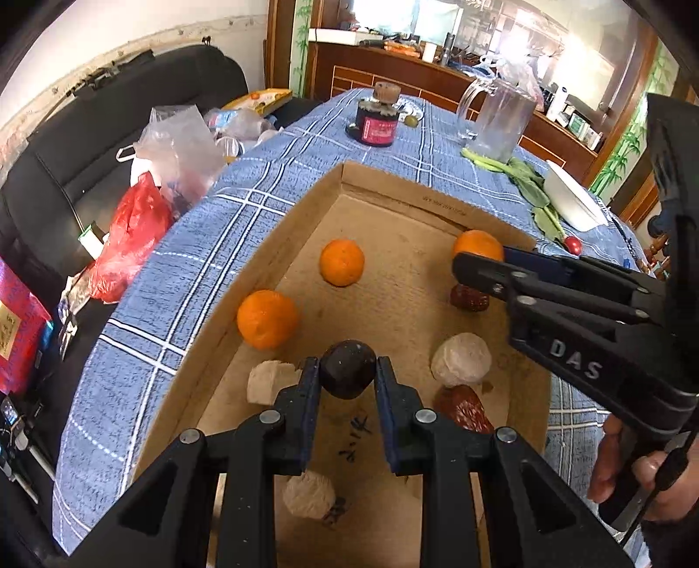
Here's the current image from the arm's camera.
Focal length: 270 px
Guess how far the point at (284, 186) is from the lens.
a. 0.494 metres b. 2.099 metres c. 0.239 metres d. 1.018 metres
c. 0.239 metres
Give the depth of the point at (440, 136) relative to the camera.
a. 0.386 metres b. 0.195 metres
a. 0.386 metres
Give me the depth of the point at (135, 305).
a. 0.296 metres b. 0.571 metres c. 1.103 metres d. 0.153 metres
d. 0.153 metres
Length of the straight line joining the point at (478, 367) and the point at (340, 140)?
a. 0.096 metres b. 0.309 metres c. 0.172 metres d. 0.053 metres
b. 0.309 metres
